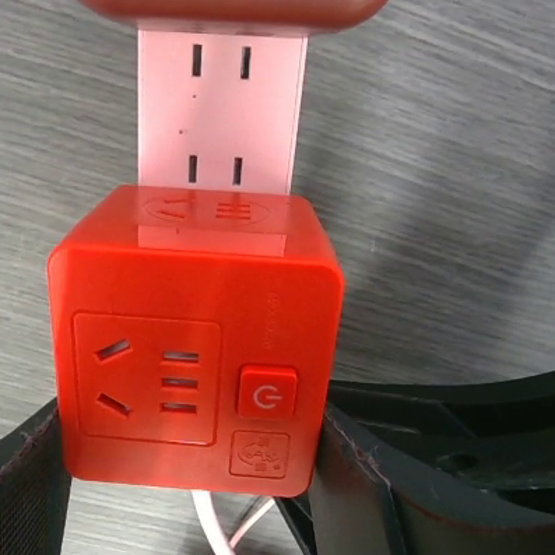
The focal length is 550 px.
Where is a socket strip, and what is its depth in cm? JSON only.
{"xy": [217, 94], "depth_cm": 14.6}
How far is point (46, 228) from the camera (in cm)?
19.6
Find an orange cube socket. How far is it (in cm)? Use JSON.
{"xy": [196, 299], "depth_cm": 10.9}
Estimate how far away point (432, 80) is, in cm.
17.6
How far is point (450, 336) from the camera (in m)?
0.213
